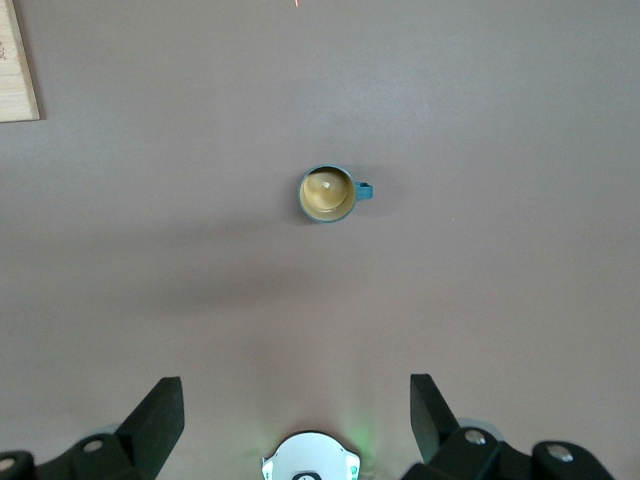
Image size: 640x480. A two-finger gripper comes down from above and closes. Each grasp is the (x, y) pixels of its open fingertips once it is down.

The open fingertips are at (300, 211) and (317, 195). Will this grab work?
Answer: Yes

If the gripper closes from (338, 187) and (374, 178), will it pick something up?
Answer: Yes

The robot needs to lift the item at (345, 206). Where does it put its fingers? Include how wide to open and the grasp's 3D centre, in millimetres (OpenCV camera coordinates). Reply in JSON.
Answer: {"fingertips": [[327, 158], [361, 203]], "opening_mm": 90, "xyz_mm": [35, -96, 613]}

